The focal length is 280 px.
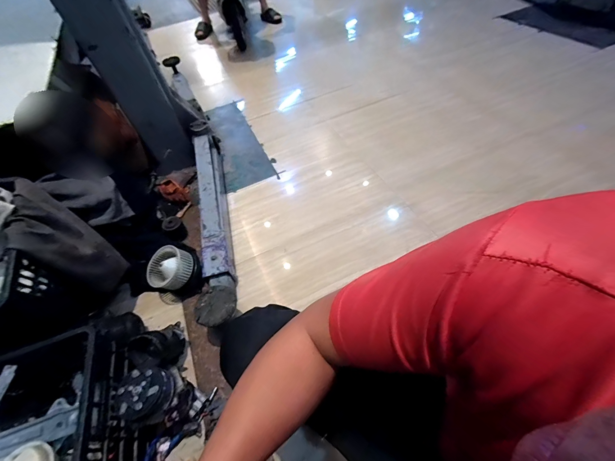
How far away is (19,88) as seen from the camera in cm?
82.8

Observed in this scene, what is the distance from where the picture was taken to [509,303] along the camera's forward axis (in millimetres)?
166

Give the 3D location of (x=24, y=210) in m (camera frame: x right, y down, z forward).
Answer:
(-0.685, -0.049, 0.673)

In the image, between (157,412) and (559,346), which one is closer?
(559,346)

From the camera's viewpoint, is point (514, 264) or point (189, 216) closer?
point (514, 264)

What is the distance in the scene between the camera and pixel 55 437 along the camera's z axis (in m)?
0.645

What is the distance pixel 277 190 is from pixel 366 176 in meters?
0.422

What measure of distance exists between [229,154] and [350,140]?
2.220 ft

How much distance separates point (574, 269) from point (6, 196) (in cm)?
101.5

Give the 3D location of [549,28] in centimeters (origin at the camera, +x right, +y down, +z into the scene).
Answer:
(151.3, -126.5, 173.8)

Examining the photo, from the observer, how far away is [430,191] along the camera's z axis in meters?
1.205

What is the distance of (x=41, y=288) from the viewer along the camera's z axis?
712mm

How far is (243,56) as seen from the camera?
7.828 feet

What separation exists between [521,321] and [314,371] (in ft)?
0.702

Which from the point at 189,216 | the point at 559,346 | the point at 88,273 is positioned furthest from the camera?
the point at 189,216

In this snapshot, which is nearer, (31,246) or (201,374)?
(31,246)

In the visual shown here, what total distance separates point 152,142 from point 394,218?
44.62 inches

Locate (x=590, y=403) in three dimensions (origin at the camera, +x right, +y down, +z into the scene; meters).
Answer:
(0.145, 0.088, 0.142)

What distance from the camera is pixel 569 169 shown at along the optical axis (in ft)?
4.580

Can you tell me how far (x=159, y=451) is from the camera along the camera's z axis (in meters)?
0.724

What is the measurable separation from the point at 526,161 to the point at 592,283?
66.33 inches

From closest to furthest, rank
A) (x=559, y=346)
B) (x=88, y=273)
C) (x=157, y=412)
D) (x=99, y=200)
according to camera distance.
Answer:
(x=559, y=346) → (x=157, y=412) → (x=88, y=273) → (x=99, y=200)

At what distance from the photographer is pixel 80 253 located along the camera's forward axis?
77.6 cm
